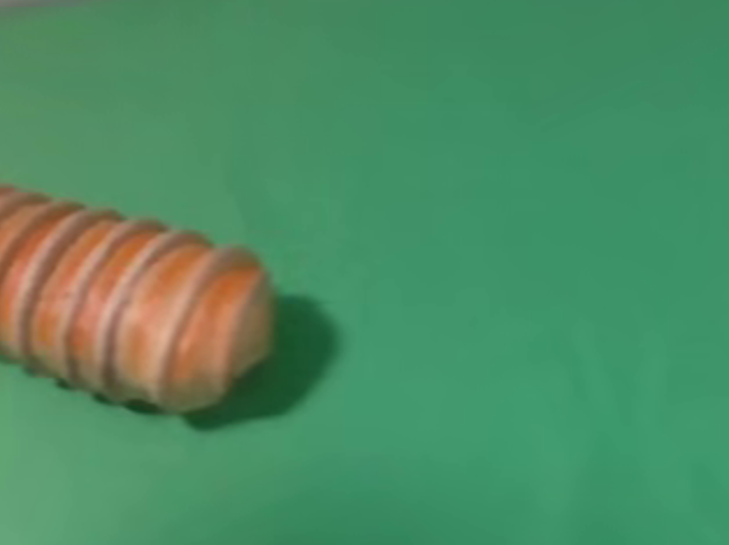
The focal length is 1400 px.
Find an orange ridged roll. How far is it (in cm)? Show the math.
Location: (77, 298)
Endpoints: (59, 381), (99, 209)
Size in the image = √((99 − 59)² + (381 − 209)²) = 177 px
True size ≈ 6.0 cm
Distance from the camera = focal length × true size / size in the image = 1400 × 6.0 / 177 = 47.5 cm
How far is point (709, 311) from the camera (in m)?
0.469
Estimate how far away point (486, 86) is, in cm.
56.1
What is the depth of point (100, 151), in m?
0.563
